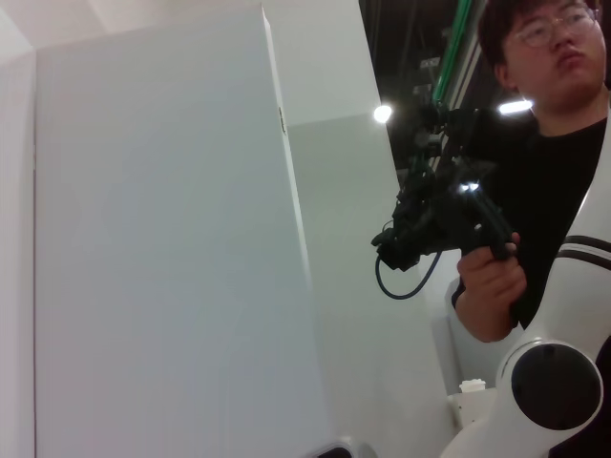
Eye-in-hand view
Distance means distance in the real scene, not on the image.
How far from the spot at pixel (19, 171) is the spot at pixel (344, 96)?
57.0 in.
Give the 3D distance separating the spot at pixel (248, 18) and the spot at pixel (262, 167).
10.9 in.
what is distance of the spot at pixel (280, 309) to the camera
30.8 in.
In this picture, how far from the camera is the spot at pixel (248, 18)?
37.6 in.
